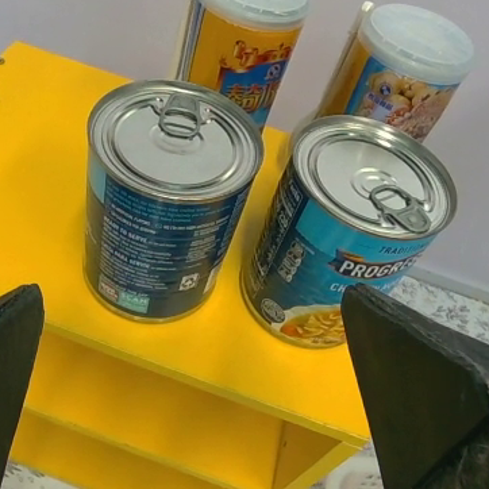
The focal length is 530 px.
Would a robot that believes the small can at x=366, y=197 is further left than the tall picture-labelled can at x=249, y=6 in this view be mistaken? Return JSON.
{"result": "yes"}
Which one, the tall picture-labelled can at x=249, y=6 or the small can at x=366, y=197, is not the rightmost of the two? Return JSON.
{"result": "the tall picture-labelled can"}
